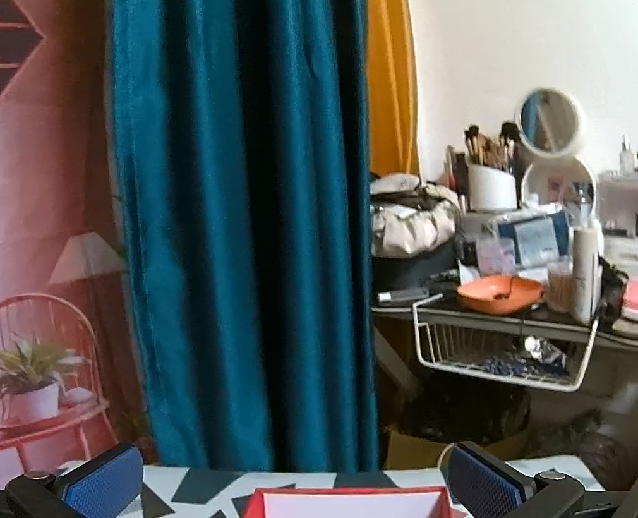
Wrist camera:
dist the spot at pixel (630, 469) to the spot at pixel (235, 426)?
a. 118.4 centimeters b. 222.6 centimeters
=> a. 118.4 centimeters
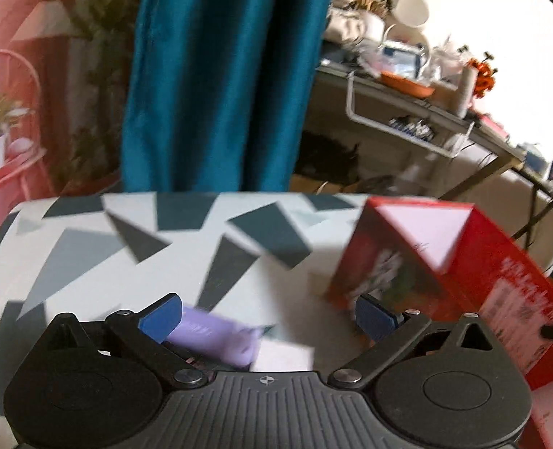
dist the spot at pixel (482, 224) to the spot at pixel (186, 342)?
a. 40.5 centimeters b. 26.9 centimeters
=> a. 40.5 centimeters
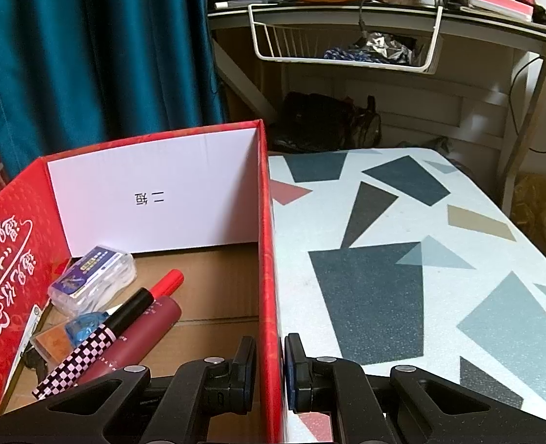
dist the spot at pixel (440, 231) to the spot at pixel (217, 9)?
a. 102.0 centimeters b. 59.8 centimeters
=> b. 59.8 centimeters
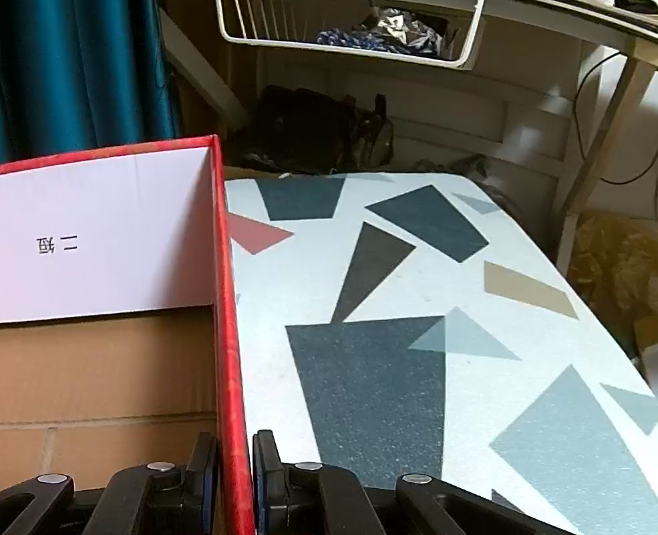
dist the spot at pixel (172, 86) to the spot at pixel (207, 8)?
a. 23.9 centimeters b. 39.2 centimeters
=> a. 23.9 centimeters
